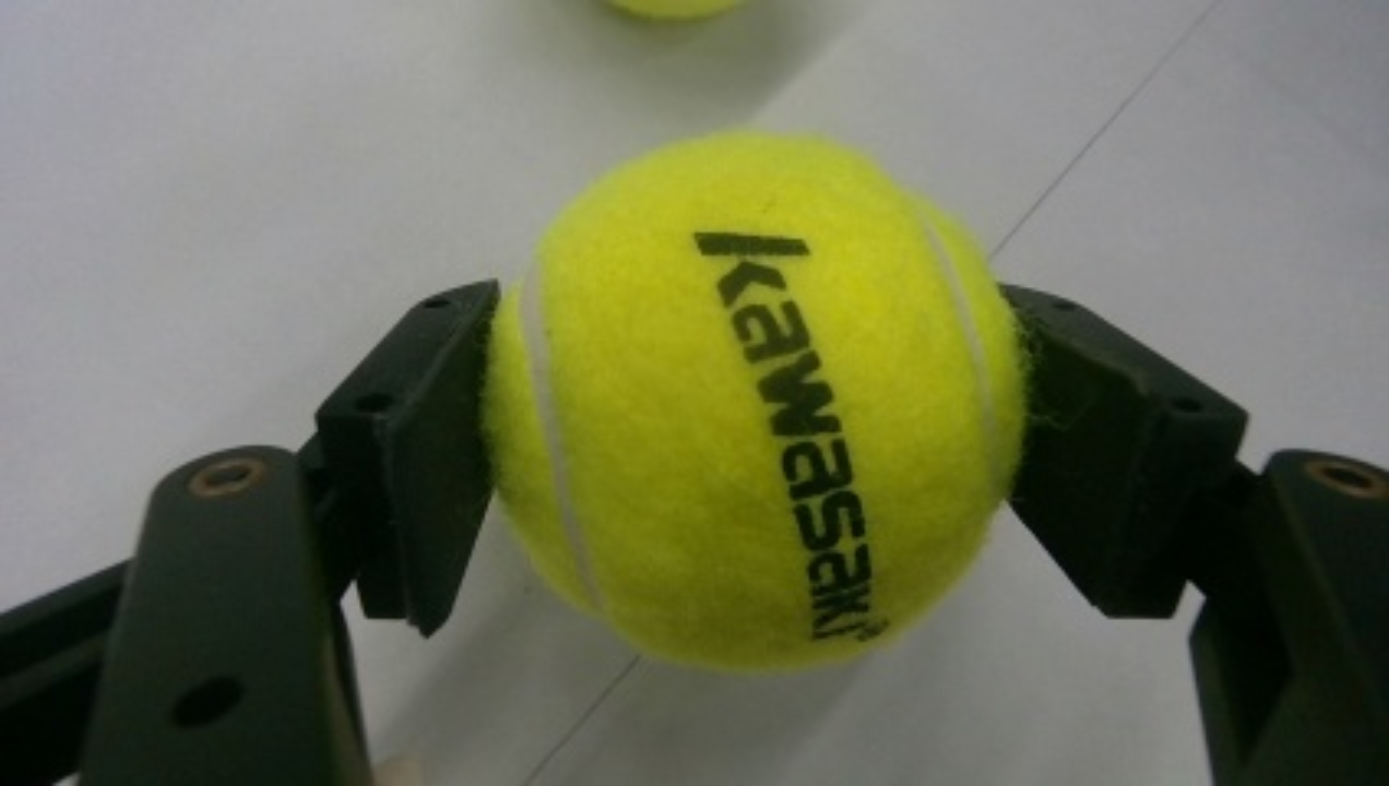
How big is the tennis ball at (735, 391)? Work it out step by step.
Physical size ~ 6.4 cm
Endpoints: (538, 257), (974, 554)
Apparent size = sqrt((974 - 538)**2 + (554 - 257)**2) = 528 px
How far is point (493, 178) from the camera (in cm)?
14.4
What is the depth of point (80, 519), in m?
0.11
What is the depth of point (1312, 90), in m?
0.19
